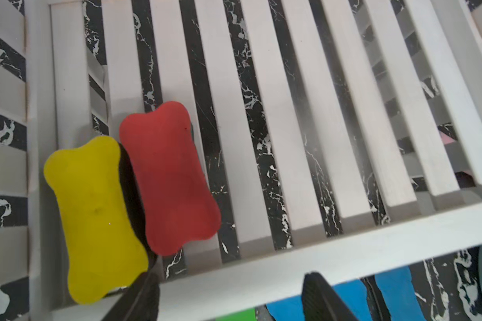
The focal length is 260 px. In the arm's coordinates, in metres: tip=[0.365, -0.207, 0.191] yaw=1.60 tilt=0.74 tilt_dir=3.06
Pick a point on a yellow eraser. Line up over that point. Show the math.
Yellow eraser: at (96, 218)
Spot straight below the gripper: (225, 266)
Offset right in the image ≈ -0.062 m
Offset up in the image ≈ 0.022 m
Image right, in the arm's axes = (cos(yaw), sin(yaw)) = (cos(1.60), sin(1.60)) = (-0.029, 1.000)
Image up, in the arm's axes = (-sin(yaw), cos(yaw)) = (-1.000, -0.029)
Move = offset right × image right + offset up × image up = -0.062 × (-0.029, 1.000) + 0.022 × (-1.000, -0.029) = (-0.020, -0.063) m
New position = tip + move = (0.365, -0.207) + (-0.020, -0.063) = (0.345, -0.270) m
Length of the move = √((-0.020)² + (-0.063)²) = 0.066 m
Already lined up (within 0.02 m)? 0.066 ≥ 0.02, so no
